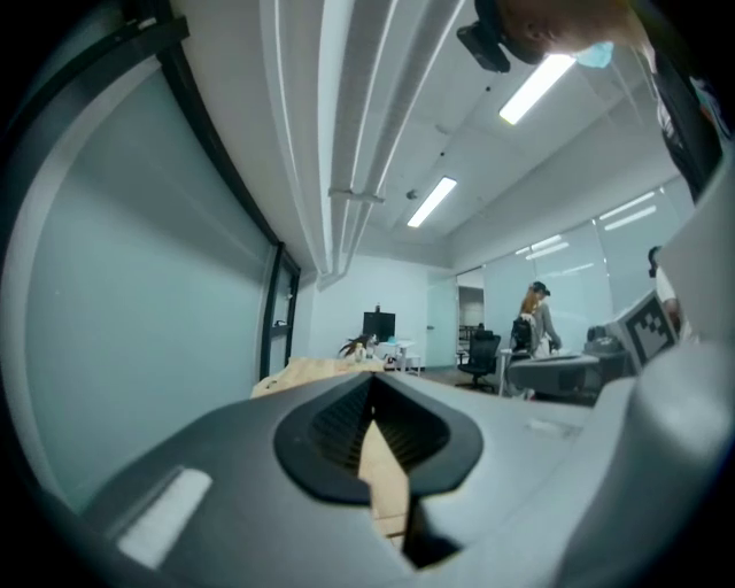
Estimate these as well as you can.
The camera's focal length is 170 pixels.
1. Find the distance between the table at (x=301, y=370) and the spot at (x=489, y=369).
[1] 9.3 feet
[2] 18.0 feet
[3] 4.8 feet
1
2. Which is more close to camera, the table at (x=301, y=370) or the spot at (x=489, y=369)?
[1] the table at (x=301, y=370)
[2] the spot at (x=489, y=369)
1
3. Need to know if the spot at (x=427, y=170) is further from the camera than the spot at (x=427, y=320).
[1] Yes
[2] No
2
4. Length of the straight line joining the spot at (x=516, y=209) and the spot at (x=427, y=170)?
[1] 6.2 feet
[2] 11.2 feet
1
